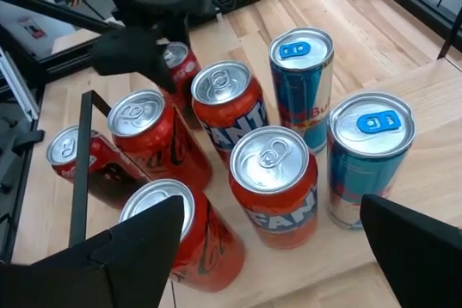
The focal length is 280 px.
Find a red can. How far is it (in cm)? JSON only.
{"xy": [273, 177], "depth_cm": 18.5}
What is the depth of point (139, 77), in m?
0.553
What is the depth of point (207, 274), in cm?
21.5
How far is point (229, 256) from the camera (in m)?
0.237
